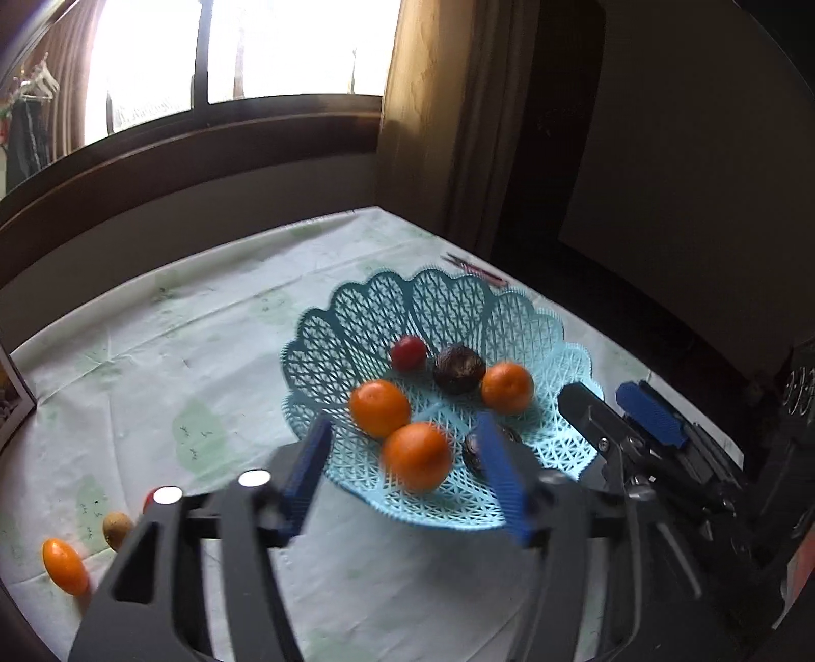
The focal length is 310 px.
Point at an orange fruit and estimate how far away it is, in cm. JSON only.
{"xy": [377, 405], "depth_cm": 18.8}
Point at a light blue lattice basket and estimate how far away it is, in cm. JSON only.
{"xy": [341, 346], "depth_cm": 23.4}
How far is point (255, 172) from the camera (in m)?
0.555
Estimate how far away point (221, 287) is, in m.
0.316
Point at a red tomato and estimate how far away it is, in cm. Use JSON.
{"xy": [408, 355], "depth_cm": 24.1}
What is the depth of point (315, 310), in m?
0.216
